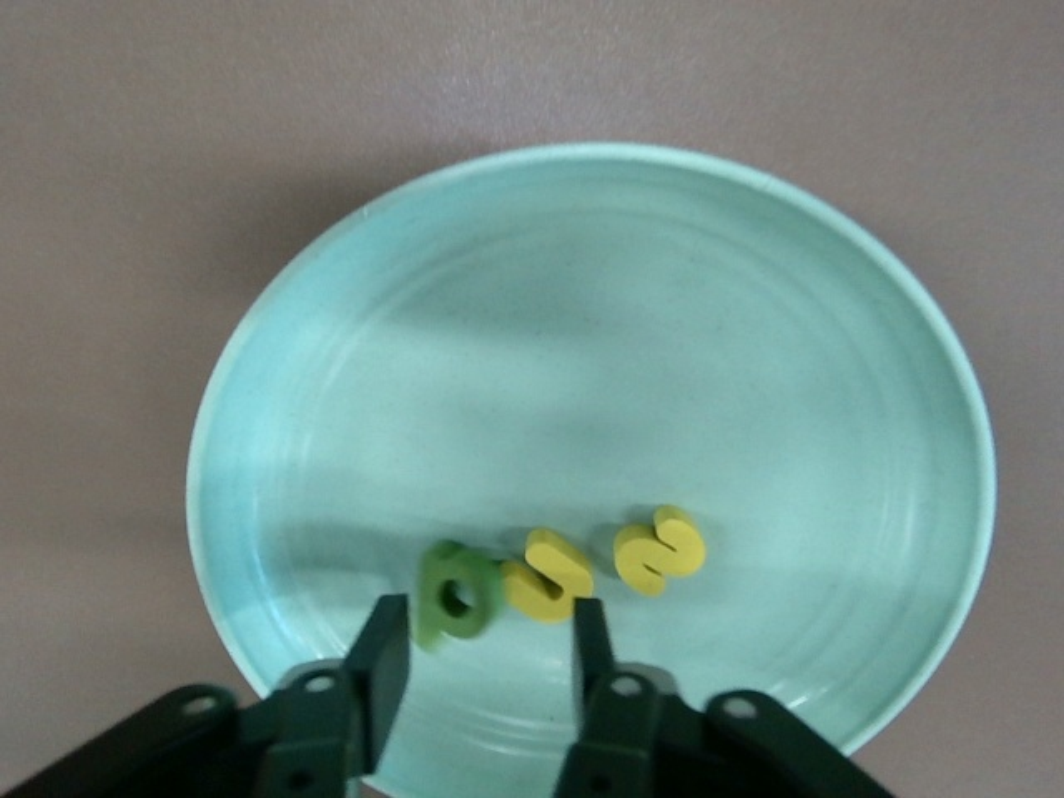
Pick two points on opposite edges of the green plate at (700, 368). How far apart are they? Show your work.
True span ~ 18.3 cm
Opposite edges: (205, 396), (994, 475)
Span in the image = sqrt((994 - 205)**2 + (475 - 396)**2) = 793 px
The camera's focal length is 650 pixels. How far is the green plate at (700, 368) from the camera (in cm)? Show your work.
Distance = focal length * true span / span in the image = 650 * 18.3 / 793 = 15.0 cm
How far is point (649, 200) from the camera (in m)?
0.143
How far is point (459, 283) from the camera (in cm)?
15.8
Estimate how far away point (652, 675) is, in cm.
14.9
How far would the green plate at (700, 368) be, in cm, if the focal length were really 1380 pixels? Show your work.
Distance = focal length * true span / span in the image = 1380 * 18.3 / 793 = 31.8 cm
